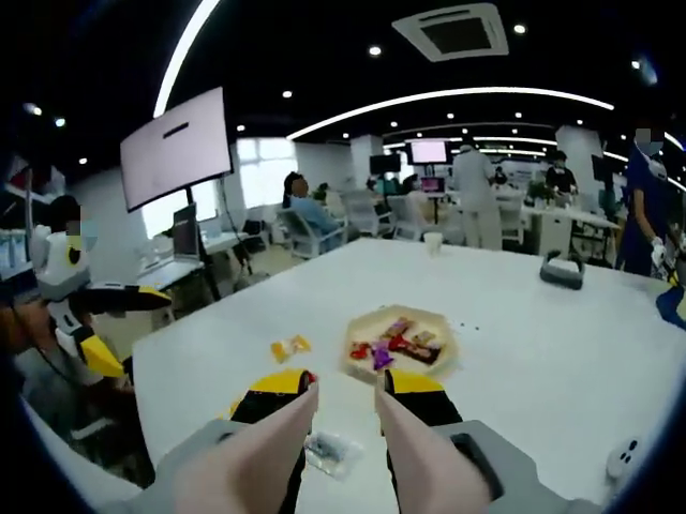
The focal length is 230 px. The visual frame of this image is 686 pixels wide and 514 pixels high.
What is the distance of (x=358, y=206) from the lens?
262.2 cm

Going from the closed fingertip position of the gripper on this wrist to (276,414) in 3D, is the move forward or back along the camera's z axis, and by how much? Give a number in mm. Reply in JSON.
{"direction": "back", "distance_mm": 67}

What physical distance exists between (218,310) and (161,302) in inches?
18.20

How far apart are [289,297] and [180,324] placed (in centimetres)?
37.0

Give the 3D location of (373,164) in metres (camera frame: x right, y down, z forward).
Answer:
(0.488, -1.848, 3.864)

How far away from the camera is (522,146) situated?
4.013 m

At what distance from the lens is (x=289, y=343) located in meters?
0.423

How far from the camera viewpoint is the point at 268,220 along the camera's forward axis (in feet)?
16.542

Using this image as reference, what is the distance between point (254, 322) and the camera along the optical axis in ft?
1.764

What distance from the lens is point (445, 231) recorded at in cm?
223.2

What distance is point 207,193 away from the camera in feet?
13.111

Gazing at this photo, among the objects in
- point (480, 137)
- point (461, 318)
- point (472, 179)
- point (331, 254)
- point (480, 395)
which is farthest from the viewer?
point (480, 137)

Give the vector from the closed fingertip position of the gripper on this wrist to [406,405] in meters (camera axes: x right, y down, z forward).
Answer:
(0.012, -0.001, -0.054)

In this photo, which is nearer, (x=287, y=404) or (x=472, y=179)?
(x=287, y=404)

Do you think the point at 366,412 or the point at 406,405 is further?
the point at 366,412

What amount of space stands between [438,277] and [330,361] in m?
0.437

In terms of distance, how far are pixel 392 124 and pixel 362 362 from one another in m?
6.179

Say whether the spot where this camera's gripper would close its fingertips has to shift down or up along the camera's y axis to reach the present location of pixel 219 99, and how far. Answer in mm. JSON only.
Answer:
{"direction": "up", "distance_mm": 636}

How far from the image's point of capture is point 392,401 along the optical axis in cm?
7.7

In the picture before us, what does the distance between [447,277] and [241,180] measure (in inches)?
200.80

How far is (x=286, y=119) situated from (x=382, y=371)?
528.7cm

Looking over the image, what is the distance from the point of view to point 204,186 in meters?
3.921

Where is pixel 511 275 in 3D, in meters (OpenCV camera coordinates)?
(0.531, 0.035, 0.592)

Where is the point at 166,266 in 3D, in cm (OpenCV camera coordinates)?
(-89.3, 0.6, 86.7)

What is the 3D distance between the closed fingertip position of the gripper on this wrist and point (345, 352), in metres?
0.261

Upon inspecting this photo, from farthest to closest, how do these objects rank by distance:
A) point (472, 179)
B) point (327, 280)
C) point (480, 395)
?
point (472, 179) → point (327, 280) → point (480, 395)

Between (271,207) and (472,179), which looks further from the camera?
(271,207)
